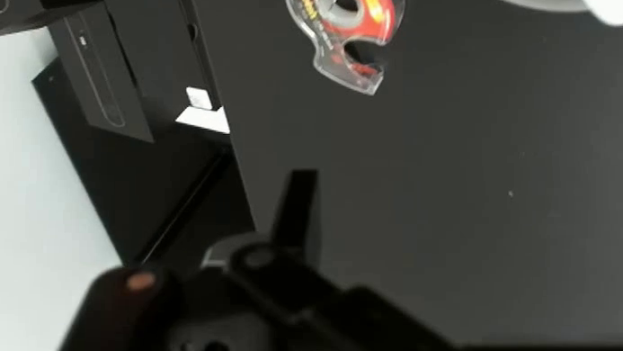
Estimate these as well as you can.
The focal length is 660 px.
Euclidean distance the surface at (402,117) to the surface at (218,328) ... 31.2 centimetres.
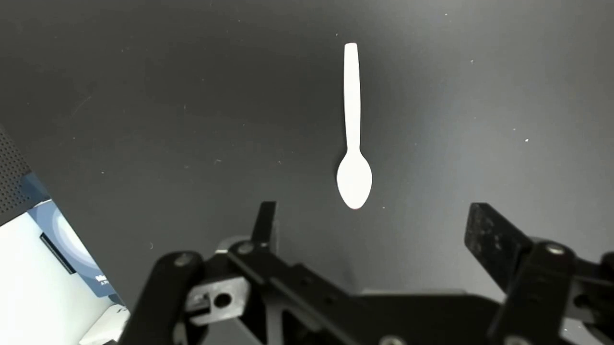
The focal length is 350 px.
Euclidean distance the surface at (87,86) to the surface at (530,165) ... 41.3 centimetres.
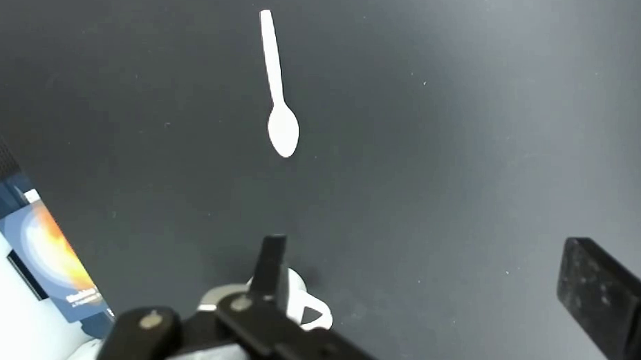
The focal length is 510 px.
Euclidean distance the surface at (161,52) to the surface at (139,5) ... 4.9 centimetres.
